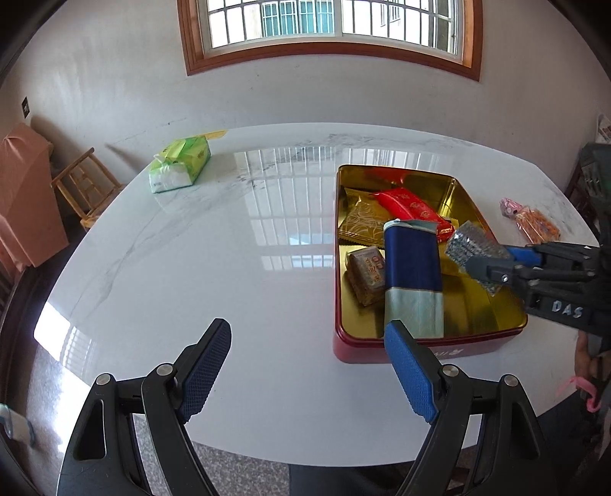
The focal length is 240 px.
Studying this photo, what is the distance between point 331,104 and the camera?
0.974 m

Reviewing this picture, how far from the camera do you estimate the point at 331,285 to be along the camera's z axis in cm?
23.1

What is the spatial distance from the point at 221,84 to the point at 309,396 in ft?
4.210

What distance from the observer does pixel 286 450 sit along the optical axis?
132 mm

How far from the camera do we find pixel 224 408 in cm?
15.4

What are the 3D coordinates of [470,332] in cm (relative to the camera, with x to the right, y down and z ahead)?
(16.0, 7.3, 18.1)

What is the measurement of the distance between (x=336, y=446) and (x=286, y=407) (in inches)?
2.00

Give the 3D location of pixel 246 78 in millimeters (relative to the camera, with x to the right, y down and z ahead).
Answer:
(-287, -874, 865)

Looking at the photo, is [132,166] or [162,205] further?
[132,166]

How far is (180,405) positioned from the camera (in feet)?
0.185

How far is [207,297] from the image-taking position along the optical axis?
0.227 m

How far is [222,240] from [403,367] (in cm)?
25.5

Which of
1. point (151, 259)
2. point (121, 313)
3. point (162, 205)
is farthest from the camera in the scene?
point (162, 205)

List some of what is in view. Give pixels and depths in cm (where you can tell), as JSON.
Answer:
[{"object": "wooden chair", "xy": [82, 183]}, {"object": "small brown packet", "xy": [367, 269], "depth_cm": 20.8}, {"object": "red packet", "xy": [412, 208], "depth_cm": 25.2}, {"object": "pink-covered cabinet", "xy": [23, 198]}, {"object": "black speckled snack block", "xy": [468, 244], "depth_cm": 15.5}, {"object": "green tissue pack", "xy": [180, 164], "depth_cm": 35.5}]

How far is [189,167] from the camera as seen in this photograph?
1.198 feet

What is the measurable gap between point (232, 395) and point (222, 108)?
4.129 feet

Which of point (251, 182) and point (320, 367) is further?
point (251, 182)

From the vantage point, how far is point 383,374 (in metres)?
0.169
